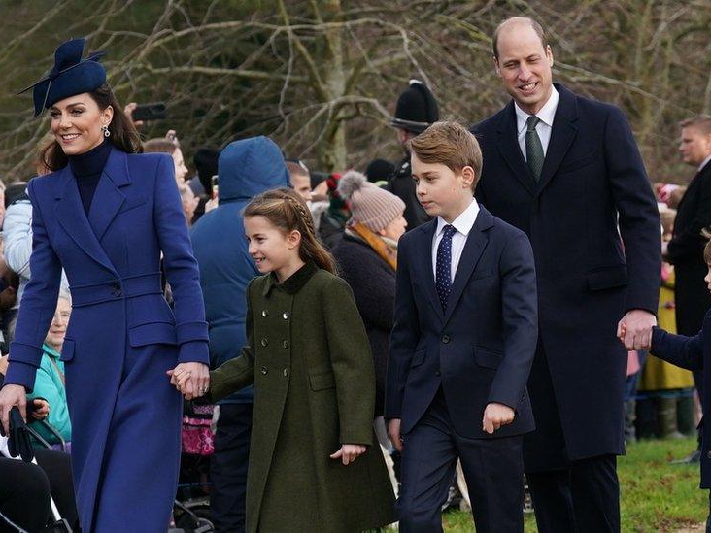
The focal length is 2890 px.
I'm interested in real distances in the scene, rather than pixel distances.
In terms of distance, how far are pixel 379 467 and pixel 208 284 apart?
9.09ft

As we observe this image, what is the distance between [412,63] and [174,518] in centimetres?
1571

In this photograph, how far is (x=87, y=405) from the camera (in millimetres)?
10609

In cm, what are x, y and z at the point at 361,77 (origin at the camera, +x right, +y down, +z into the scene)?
(7, -210, 3200)

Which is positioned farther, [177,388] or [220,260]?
[220,260]

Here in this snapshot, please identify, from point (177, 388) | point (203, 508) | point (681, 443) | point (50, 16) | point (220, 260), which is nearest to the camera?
point (177, 388)

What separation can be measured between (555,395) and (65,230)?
2.02 m

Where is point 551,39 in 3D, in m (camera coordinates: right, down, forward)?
(2.19, -2.54, 32.38)

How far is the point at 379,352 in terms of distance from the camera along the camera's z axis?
1496 cm

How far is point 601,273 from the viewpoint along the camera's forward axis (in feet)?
36.9

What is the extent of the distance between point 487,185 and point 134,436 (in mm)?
2004

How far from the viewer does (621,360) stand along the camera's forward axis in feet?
37.4

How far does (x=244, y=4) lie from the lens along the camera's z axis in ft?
99.1

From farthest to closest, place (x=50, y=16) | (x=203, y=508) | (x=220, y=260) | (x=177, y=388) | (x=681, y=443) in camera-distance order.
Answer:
(x=50, y=16)
(x=681, y=443)
(x=203, y=508)
(x=220, y=260)
(x=177, y=388)

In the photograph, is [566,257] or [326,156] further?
[326,156]

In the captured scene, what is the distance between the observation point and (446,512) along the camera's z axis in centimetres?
1736

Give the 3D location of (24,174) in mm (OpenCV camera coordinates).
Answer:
(-3631, -1013, 31749)

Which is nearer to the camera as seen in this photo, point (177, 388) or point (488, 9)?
point (177, 388)

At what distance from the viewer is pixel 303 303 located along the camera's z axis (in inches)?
456

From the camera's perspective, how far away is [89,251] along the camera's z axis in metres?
10.6

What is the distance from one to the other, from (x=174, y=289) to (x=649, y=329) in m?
1.77

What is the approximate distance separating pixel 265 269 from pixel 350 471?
2.90 feet

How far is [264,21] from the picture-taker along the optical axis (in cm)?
3177
